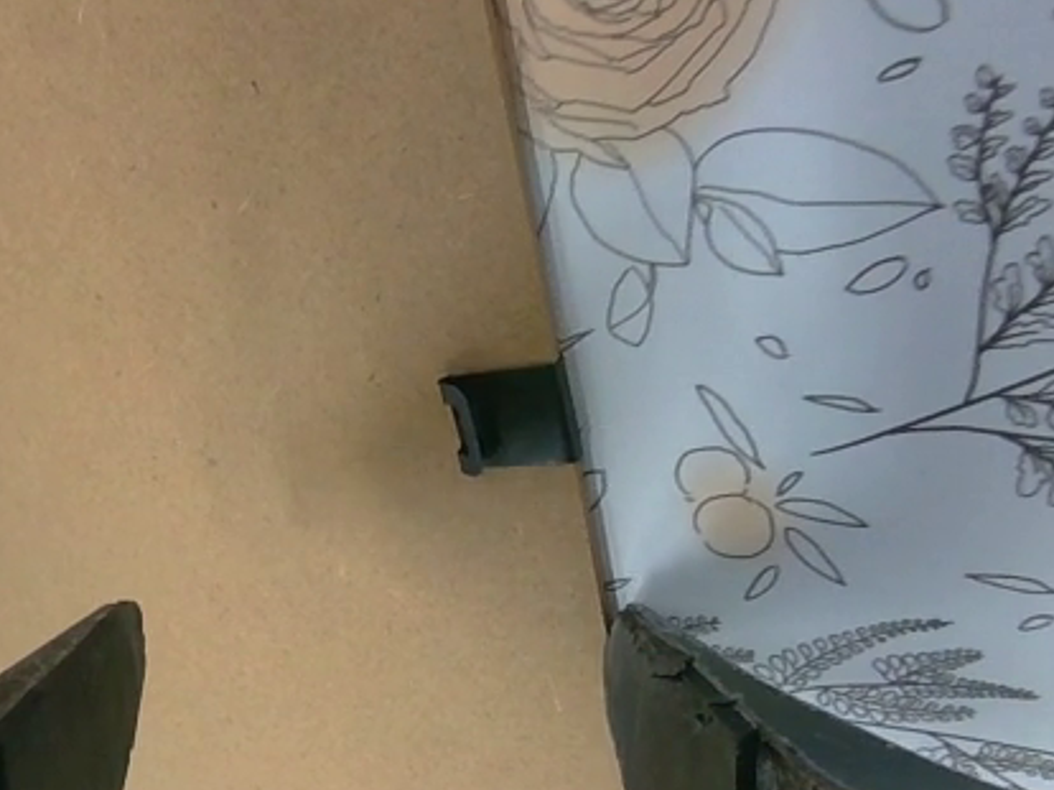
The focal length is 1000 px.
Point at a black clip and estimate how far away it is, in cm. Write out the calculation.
Pixel: (502, 419)
Opposite edges: (454, 426), (573, 411)
Size in pixels = sqrt((573 - 454)**2 + (426 - 411)**2) = 120 px
Actual size ~ 1.8 cm
Depth = focal length * actual size / size in pixels = 1000 * 1.8 / 120 = 15.0 cm
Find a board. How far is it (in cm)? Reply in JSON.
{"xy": [82, 279], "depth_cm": 17.2}
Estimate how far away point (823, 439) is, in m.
0.125
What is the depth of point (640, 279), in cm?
12.6
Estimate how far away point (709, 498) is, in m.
0.136
